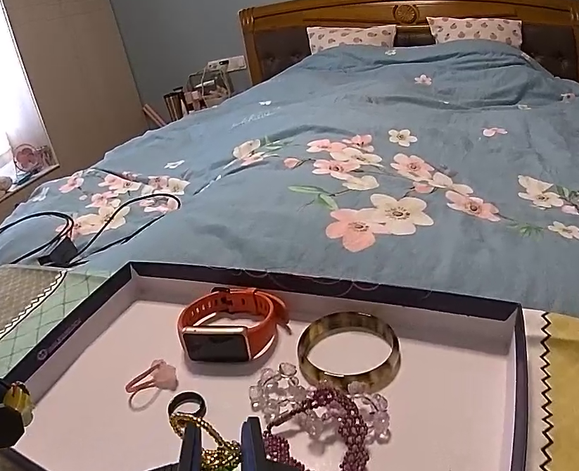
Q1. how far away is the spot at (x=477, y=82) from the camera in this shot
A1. 1.435 m.

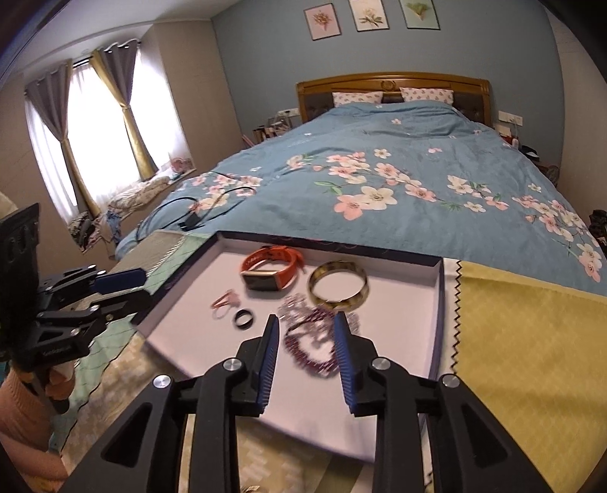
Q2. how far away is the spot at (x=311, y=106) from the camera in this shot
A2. 2.013 m.

